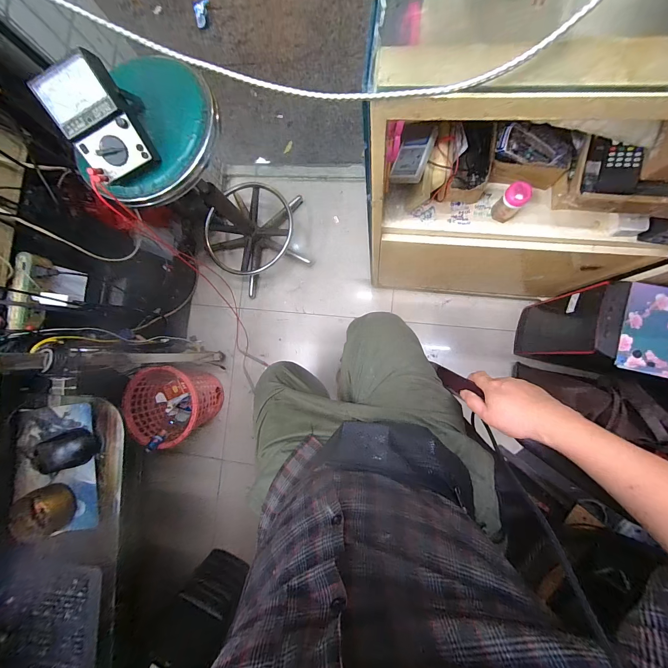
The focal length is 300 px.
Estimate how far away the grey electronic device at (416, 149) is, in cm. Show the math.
Edge pixels: (423, 122), (403, 184)
Real size ≈ 12.3 cm
Size in pixels = √((423 - 403)² + (184 - 122)²) = 65 px
Depth = focal length · real size / size in pixels = 300 · 12.3 / 65 = 56.8 cm
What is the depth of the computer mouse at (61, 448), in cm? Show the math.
Edge pixels: (31, 462), (99, 441)
Real size ≈ 12.7 cm
Size in pixels = √((99 - 31)² + (462 - 441)²) = 71 px
Depth = focal length · real size / size in pixels = 300 · 12.7 / 71 = 53.7 cm
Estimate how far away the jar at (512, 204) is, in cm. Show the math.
Edge pixels: (528, 183), (494, 220)
Real size ≈ 9.6 cm
Size in pixels = √((528 - 494)² + (220 - 183)²) = 50 px
Depth = focal length · real size / size in pixels = 300 · 9.6 / 50 = 57.6 cm
